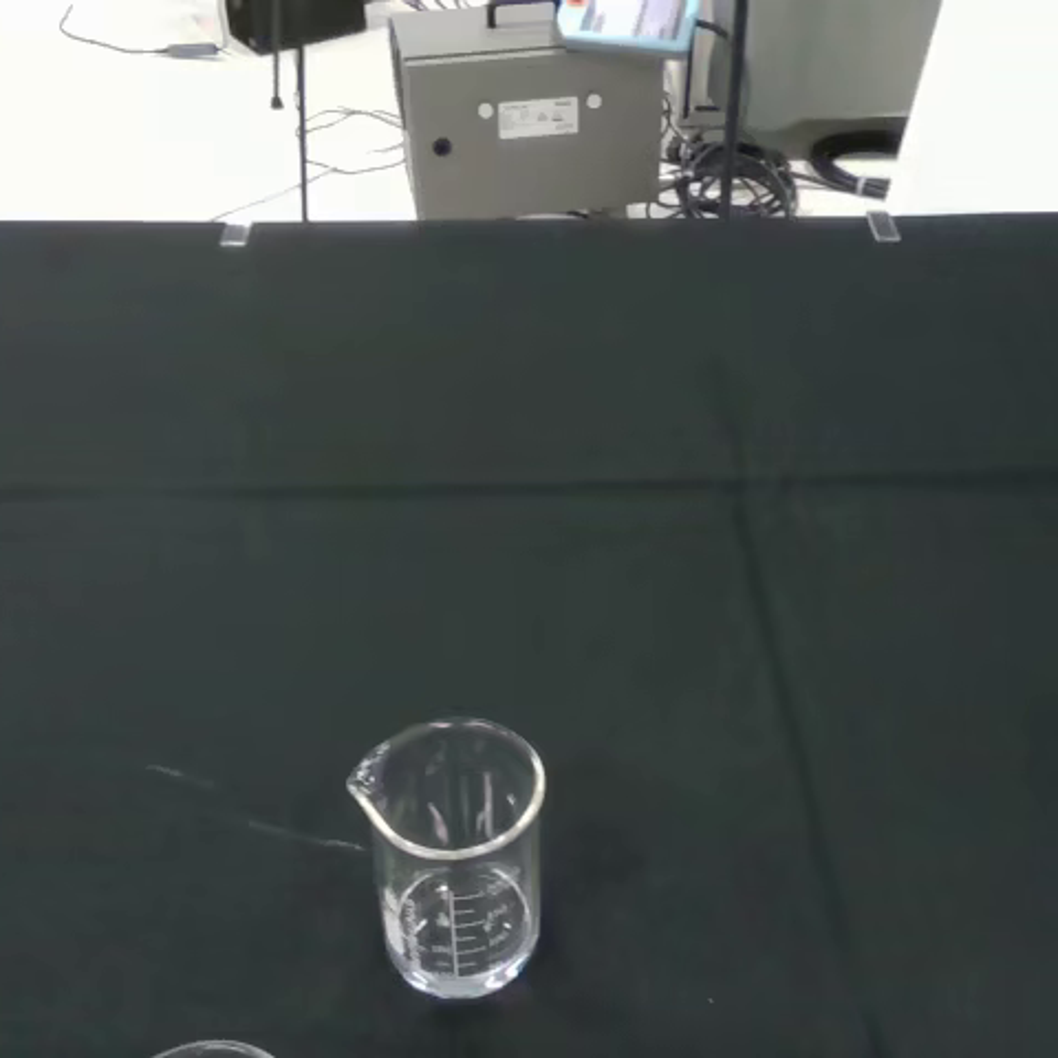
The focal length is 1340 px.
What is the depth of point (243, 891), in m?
0.582
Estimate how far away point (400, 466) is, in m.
0.811
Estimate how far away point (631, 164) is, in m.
2.080
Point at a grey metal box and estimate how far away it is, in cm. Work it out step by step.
Position in the image: (521, 137)
Edge pixels: (404, 115), (660, 108)
Apparent size = √((660 - 404)² + (115 - 108)²) = 256 px
Actual size ≈ 38.4 cm
Distance = focal length · actual size / apparent size = 1340 · 38.4 / 256 = 201.0 cm
